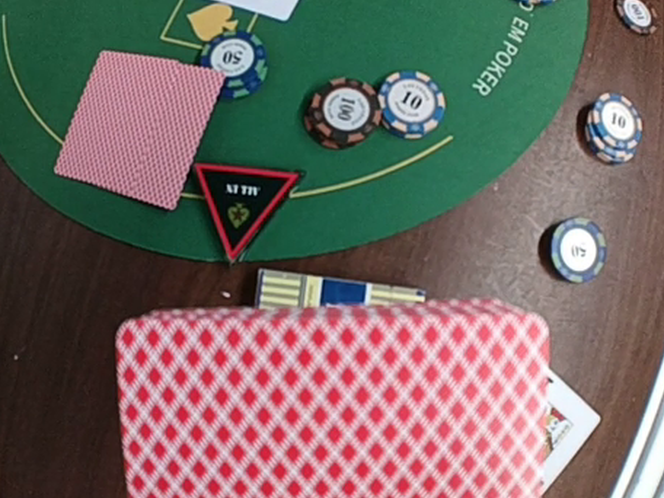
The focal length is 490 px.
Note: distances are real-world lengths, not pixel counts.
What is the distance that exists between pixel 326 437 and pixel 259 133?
0.24 meters

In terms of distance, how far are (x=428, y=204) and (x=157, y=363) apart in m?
0.24

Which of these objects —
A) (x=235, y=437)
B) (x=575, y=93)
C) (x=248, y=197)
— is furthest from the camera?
(x=575, y=93)

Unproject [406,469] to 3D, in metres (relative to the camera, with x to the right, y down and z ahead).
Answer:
(0.010, 0.030, 0.063)

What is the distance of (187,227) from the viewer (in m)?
0.28

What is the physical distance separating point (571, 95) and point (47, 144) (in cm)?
35.1

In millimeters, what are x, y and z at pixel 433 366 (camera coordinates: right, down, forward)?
(14, 16, 64)

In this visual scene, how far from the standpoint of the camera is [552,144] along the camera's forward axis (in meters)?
0.29

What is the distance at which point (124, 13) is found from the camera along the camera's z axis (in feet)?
0.96

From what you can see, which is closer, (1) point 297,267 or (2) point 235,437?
(2) point 235,437

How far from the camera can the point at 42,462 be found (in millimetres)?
264

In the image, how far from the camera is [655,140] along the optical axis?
29.7cm

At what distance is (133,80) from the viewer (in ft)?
0.93

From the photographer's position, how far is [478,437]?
6.3cm

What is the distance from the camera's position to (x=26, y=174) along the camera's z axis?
28.0 cm

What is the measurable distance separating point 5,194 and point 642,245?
433 millimetres

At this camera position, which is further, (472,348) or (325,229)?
(325,229)
